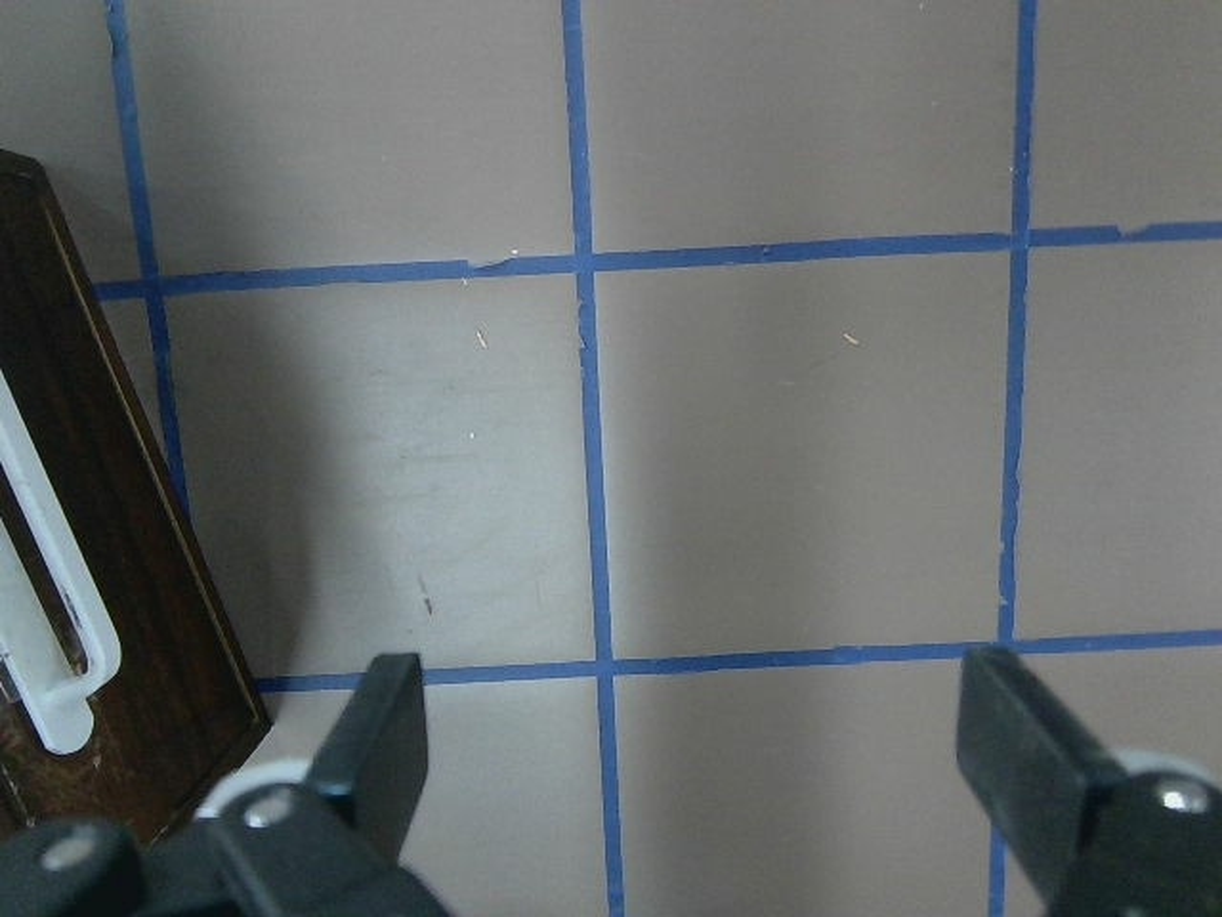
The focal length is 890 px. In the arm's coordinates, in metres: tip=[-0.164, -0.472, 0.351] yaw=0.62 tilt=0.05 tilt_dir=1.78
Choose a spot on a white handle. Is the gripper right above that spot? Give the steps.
White handle: at (52, 692)
Going straight down, the gripper lands at: (647, 428)
Error right in the picture ≈ -0.243 m
Error up in the picture ≈ -0.082 m
Picture right, in the arm's axes = (cos(yaw), sin(yaw)) = (cos(0.62), sin(0.62)) = (0.814, 0.581)
Picture up, in the arm's axes = (-sin(yaw), cos(yaw)) = (-0.581, 0.814)
Move = error right * picture right + error up * picture up = -0.243 * (0.814, 0.581) + (-0.082) * (-0.581, 0.814) = (-0.150, -0.208) m
New position = tip + move = (-0.164, -0.472) + (-0.150, -0.208) = (-0.314, -0.680) m
Length of the move = sqrt((-0.150)^2 + (-0.208)^2) = 0.256 m
Lined up (within 0.02 m)? 0.256 >= 0.02, so no
